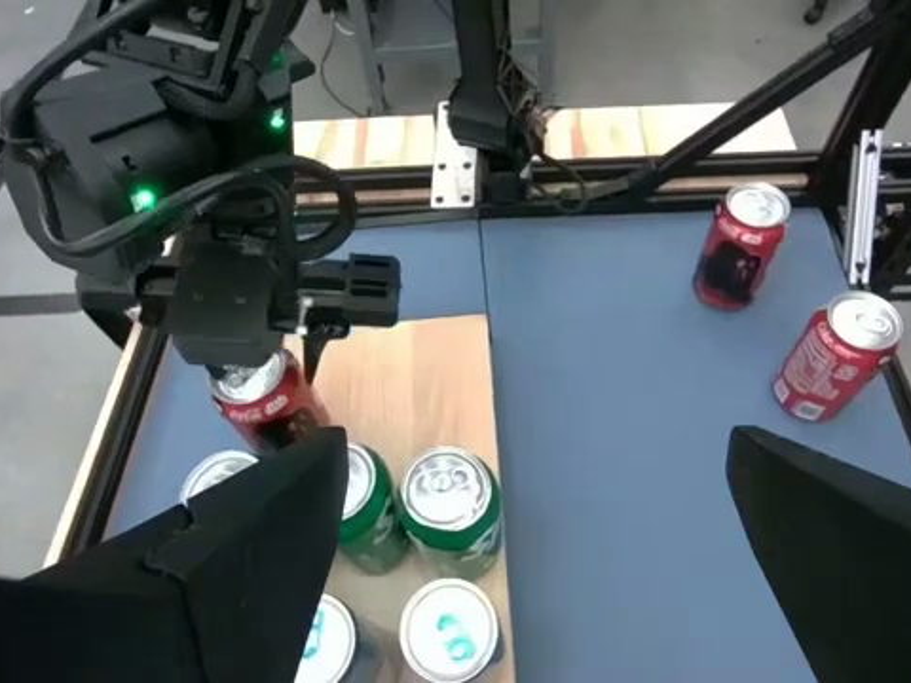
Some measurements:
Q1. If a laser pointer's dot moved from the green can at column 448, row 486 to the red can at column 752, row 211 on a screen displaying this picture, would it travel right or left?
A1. Right

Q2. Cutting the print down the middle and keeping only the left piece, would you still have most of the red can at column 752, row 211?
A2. No

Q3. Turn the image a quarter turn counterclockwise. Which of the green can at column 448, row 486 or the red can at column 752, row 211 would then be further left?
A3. The red can

